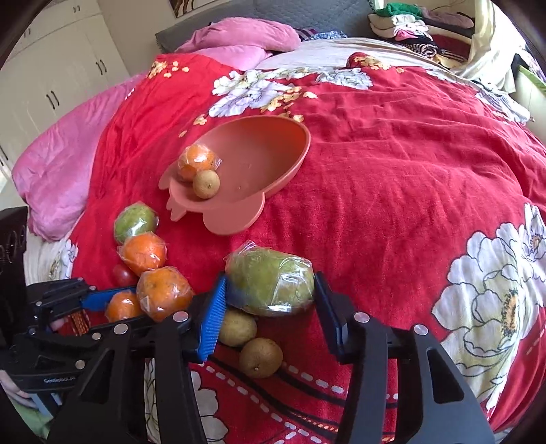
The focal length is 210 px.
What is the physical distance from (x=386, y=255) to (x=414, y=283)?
2.4cm

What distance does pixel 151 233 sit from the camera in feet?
0.522

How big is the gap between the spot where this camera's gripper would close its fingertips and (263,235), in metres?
0.034

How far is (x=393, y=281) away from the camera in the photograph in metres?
0.100

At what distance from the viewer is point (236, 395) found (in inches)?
3.55

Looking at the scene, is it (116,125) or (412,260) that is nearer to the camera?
(412,260)

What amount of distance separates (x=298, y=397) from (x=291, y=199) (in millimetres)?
131

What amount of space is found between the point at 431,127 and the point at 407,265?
0.169 m

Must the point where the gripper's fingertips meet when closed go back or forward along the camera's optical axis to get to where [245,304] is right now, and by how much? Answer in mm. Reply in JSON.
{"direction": "back", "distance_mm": 30}

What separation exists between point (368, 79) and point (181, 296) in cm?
42.3

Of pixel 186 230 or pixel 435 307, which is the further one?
pixel 186 230

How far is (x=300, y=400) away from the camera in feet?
0.259

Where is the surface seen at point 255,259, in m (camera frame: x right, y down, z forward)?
(-0.008, 0.017, 0.106)

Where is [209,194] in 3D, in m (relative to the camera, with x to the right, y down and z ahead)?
(-0.056, -0.028, 0.187)

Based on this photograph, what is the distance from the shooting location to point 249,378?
97 millimetres

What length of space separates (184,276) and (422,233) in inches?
6.68

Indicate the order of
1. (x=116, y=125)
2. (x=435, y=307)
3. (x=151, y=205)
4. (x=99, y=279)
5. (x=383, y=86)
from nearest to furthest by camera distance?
(x=435, y=307)
(x=99, y=279)
(x=151, y=205)
(x=383, y=86)
(x=116, y=125)

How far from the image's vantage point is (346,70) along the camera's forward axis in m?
0.297

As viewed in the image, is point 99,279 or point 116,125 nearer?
point 99,279

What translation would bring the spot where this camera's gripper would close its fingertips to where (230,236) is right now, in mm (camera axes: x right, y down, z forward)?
(-30, -28, 23)

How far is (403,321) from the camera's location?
8.6 cm

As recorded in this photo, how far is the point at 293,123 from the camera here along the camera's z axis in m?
0.187

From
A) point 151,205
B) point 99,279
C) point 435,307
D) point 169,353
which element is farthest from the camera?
point 151,205

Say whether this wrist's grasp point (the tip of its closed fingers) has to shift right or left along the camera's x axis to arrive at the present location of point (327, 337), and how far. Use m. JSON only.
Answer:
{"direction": "right", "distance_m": 0.024}

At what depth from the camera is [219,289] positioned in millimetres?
99

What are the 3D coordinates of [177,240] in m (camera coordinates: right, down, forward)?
(-0.080, 0.014, 0.169)
